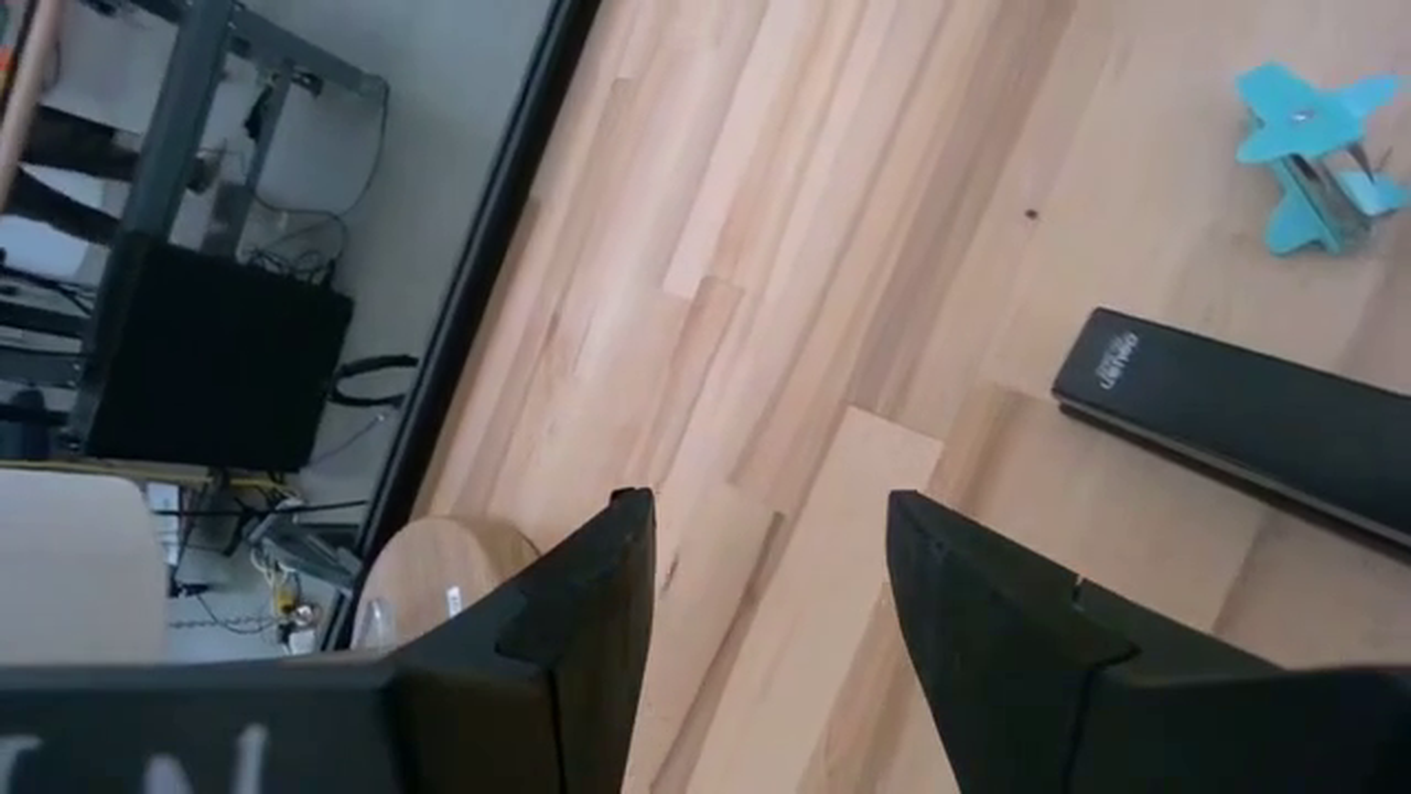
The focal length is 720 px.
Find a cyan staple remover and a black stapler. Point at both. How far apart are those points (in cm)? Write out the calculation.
Cyan staple remover: at (1312, 155), depth ≈ 17.4 cm
Black stapler: at (1235, 409), depth ≈ 17.3 cm
Gap in the image plane ≈ 6.6 cm
Depth gap = 17.4 - 17.3 = 0.1 cm
Total distance = sqrt(gap in the image plane^2 + depth gap^2) = sqrt(6.6^2 + 0.1^2) = 6.6 cm
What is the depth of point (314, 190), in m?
2.529
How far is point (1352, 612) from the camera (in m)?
0.187
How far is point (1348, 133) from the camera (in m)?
0.170
